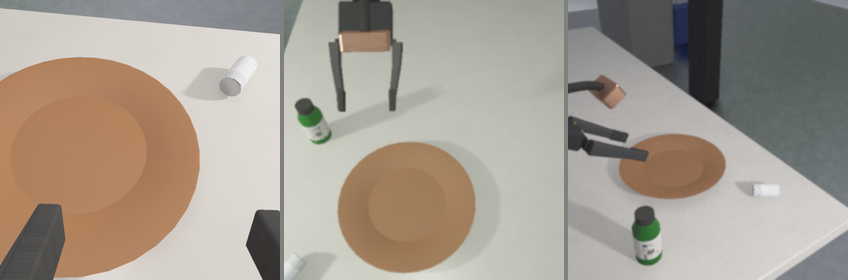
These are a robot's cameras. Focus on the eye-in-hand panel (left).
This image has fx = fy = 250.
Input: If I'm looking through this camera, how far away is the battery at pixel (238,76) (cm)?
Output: 29.4
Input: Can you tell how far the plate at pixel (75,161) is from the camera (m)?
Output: 0.239
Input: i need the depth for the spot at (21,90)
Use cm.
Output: 26.7
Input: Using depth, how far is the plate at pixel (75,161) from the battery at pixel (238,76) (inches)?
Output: 8.0
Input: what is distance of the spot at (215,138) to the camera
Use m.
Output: 0.276
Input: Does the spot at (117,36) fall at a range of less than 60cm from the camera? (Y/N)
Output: Y
